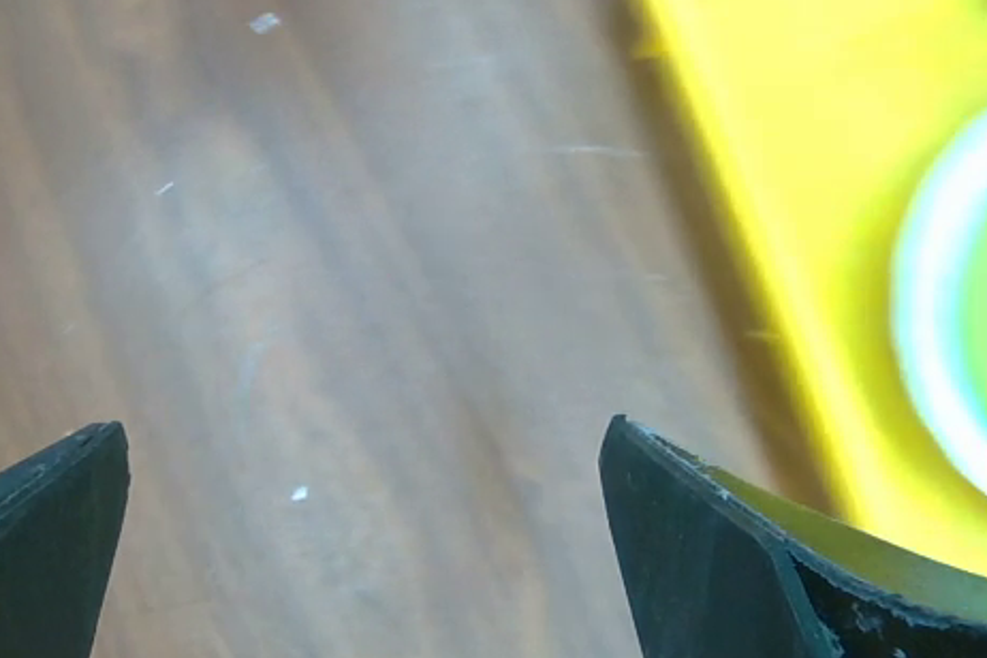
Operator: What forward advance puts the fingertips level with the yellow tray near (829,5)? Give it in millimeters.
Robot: about 245 millimeters
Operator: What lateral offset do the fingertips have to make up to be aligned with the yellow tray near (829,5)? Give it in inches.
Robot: 7.6 inches to the right
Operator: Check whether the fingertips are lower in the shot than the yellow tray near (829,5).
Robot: yes
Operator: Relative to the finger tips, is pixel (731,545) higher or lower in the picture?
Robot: lower
